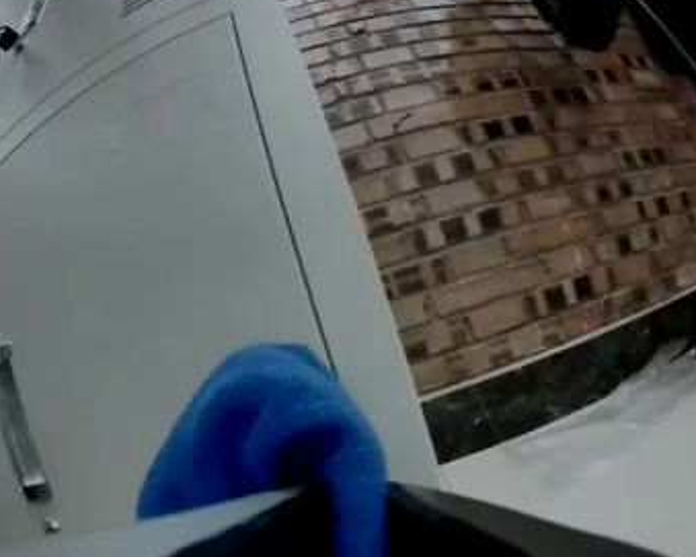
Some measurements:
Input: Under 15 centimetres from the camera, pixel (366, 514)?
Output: yes
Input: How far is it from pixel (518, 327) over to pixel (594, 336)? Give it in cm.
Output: 17
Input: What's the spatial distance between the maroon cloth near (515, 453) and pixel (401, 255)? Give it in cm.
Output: not in view
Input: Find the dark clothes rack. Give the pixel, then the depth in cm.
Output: can't see any dark clothes rack
